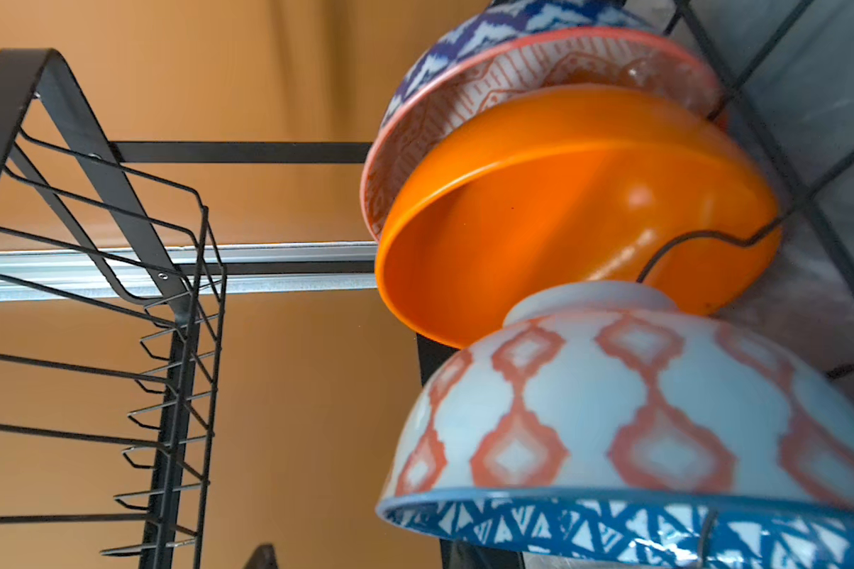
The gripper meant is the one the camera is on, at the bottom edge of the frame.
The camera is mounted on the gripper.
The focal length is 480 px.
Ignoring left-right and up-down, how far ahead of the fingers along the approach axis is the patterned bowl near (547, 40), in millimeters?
approx. 70 millimeters
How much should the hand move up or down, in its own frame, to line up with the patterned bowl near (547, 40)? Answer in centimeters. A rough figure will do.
up 9 centimeters
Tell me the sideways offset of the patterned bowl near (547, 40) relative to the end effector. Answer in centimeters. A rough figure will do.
right 5 centimeters
